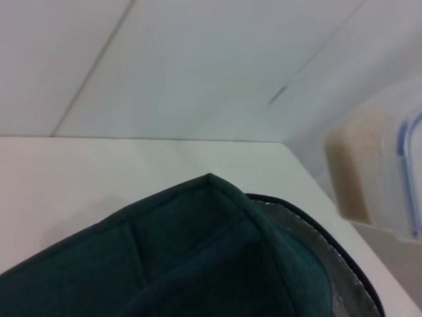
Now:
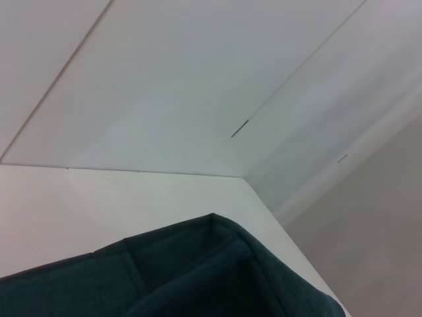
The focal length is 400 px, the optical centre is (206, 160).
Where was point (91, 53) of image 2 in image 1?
[127, 30]
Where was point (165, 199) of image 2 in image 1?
[204, 165]
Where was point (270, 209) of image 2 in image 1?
[314, 173]
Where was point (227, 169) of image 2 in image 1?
[266, 135]
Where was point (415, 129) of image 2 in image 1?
out of view
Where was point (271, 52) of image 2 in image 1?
[305, 16]
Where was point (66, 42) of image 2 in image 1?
[104, 22]
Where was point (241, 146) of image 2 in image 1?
[279, 111]
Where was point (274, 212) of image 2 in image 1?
[318, 177]
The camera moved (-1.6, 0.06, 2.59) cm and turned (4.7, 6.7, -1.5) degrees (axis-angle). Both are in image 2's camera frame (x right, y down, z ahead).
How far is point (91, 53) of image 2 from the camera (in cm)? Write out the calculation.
Match in image 1: (127, 30)
Lens distortion: small
With the camera's turn undone = (127, 30) rotated by (-4.7, -6.7, 1.5) degrees = (83, 60)
Shift in x = 83 - 91 = -8 px, too small to triangulate
Estimated depth ~ 38.1 cm
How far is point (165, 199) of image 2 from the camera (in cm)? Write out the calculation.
Match in image 1: (204, 165)
Lens distortion: small
With the camera's turn undone = (204, 165) rotated by (-4.7, -6.7, 1.5) degrees = (156, 197)
Shift in x = 156 - 165 = -9 px, too small to triangulate
Estimated depth ~ 63.5 cm
